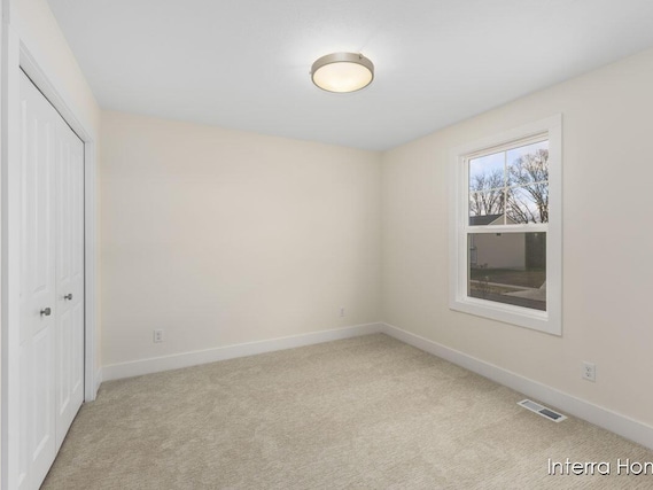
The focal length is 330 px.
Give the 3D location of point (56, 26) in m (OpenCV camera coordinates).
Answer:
(-1.54, -1.24, 1.92)

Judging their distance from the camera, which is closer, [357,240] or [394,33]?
[394,33]

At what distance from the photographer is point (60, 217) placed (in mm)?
2142

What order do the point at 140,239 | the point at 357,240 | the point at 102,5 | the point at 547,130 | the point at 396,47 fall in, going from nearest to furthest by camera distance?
the point at 102,5, the point at 396,47, the point at 547,130, the point at 140,239, the point at 357,240

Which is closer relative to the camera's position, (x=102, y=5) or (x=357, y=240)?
(x=102, y=5)

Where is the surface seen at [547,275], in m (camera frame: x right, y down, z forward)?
(1.79, 0.25, 2.66)

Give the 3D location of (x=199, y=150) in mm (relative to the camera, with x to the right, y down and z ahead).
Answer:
(-1348, -996, 3533)

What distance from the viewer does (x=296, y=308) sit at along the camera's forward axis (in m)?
4.11

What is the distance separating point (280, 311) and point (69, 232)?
2.25m

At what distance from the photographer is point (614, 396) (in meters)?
2.26

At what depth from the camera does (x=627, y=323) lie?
2.21 meters

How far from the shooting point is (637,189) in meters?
2.15

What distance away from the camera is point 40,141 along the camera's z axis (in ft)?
5.97

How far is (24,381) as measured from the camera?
1.63m

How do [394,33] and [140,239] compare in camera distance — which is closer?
[394,33]

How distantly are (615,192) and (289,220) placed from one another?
3031 mm

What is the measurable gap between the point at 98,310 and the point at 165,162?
5.03 feet

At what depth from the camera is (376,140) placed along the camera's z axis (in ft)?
13.6

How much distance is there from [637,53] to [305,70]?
7.23 ft

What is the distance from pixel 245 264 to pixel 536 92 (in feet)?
10.6

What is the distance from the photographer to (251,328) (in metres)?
3.83

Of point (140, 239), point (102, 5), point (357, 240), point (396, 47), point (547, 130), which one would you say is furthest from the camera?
point (357, 240)

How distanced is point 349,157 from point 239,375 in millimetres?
2977
